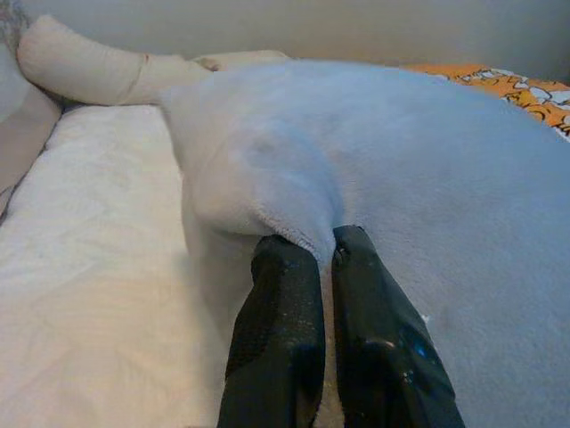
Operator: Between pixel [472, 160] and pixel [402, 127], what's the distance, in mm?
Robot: 31
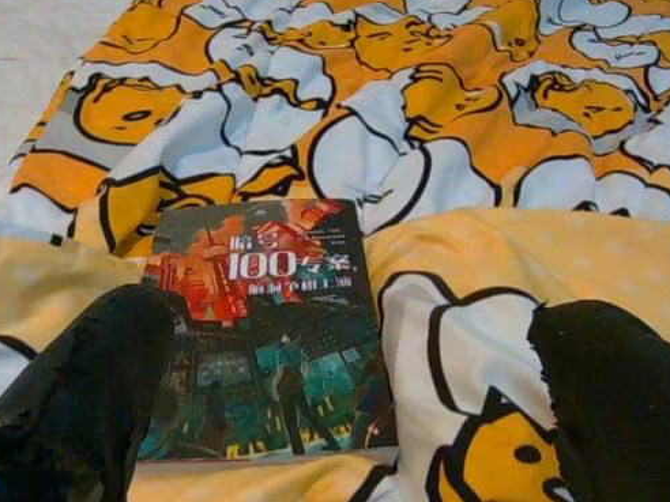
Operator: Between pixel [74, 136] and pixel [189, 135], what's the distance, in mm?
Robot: 114
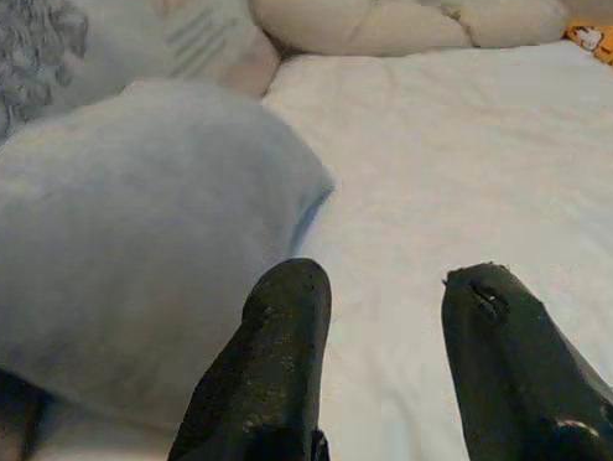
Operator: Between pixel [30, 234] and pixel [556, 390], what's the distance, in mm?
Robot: 317
